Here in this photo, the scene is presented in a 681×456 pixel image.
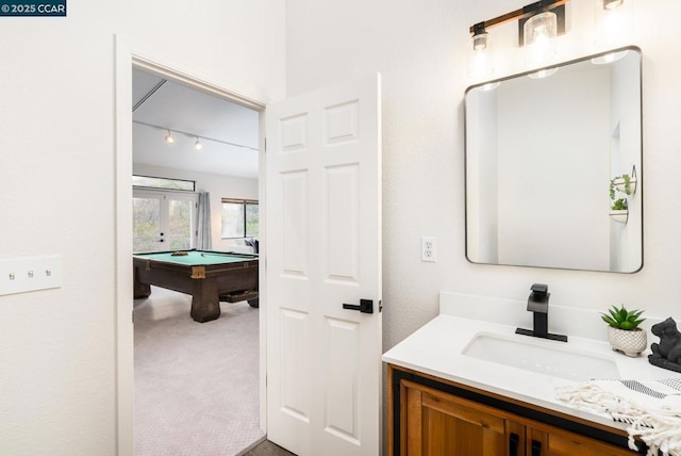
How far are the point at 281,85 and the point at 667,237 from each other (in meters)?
2.05

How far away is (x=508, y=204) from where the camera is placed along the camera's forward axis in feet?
4.67

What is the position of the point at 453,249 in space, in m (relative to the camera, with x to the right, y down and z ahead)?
(0.54, 0.10, 1.53)

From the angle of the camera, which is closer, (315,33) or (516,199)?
(516,199)

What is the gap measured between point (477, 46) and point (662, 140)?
76 centimetres

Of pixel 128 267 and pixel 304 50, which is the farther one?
pixel 304 50

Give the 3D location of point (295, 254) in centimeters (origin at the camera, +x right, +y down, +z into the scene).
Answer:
(-25, 15, 179)

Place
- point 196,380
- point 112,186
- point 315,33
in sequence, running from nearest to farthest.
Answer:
point 112,186, point 315,33, point 196,380

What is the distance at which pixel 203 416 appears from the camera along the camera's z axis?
2199 millimetres

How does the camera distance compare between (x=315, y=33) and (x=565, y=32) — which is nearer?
(x=565, y=32)

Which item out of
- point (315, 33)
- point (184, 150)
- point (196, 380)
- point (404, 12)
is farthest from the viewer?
point (184, 150)

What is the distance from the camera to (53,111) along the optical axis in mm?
1175

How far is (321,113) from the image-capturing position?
5.53ft

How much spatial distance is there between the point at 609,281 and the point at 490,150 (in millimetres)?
695

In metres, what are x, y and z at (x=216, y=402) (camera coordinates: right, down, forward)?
(-0.93, 1.30, 2.38)

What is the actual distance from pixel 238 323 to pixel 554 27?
4234 mm

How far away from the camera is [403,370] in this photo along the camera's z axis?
1070 millimetres

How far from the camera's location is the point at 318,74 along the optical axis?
1.95 meters

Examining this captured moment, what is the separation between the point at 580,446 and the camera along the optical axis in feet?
2.62

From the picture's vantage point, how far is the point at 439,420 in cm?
102

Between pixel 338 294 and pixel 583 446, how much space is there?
1.05 m

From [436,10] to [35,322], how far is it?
7.05 feet

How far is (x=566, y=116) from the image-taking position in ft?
4.24
